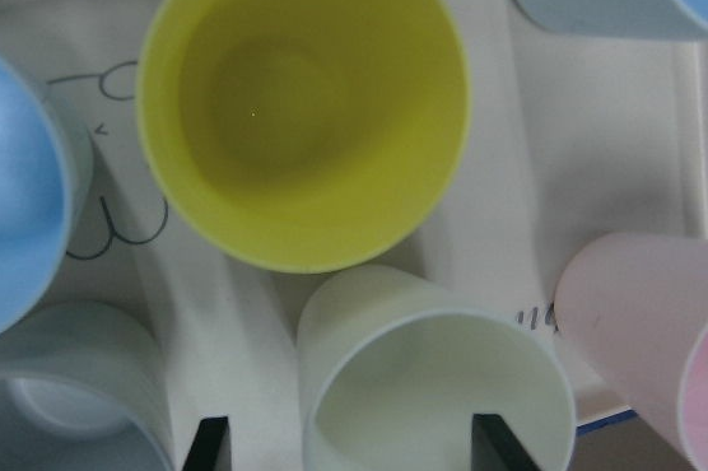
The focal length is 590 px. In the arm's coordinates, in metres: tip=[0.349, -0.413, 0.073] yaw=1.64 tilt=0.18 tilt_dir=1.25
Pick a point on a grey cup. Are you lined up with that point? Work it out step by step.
Grey cup: at (33, 420)
Spot straight below the gripper: (304, 342)
Error right in the picture ≈ -0.103 m
Error up in the picture ≈ -0.021 m
Picture right, in the arm's axes = (cos(yaw), sin(yaw)) = (cos(1.64), sin(1.64)) = (-0.069, 0.998)
Picture up, in the arm's axes = (-sin(yaw), cos(yaw)) = (-0.998, -0.069)
Move = error right × picture right + error up × picture up = -0.103 × (-0.069, 0.998) + (-0.021) × (-0.998, -0.069) = (0.028, -0.101) m
Goal = tip + move = (0.349, -0.413) + (0.028, -0.101) = (0.377, -0.514) m
Distance to move = √(0.028² + (-0.101)²) = 0.105 m
Lined up (within 0.02 m)? 0.105 ≥ 0.02, so no
